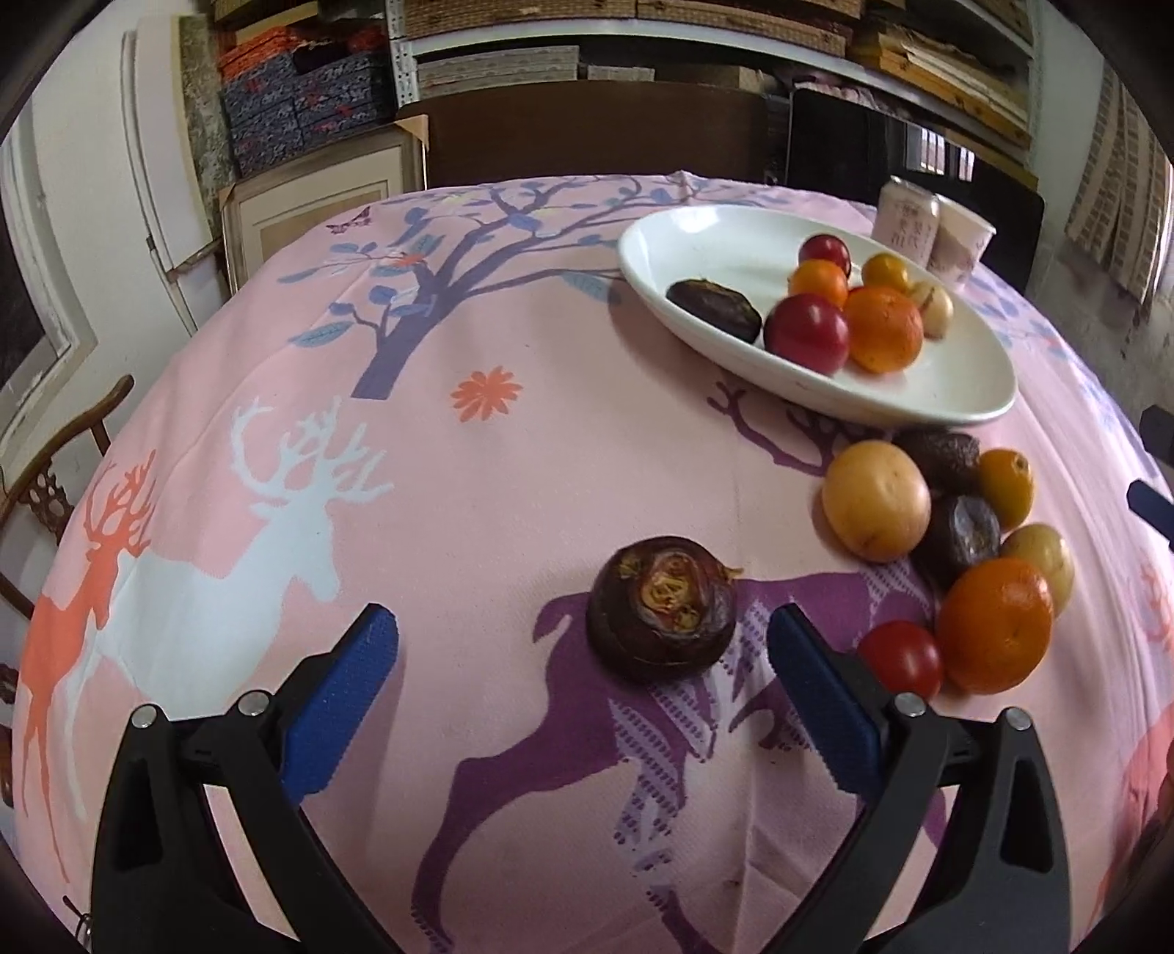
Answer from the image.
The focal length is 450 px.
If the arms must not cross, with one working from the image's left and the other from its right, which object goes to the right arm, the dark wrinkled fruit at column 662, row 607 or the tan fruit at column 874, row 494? The tan fruit
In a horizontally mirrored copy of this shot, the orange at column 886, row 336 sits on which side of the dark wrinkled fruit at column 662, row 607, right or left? Left
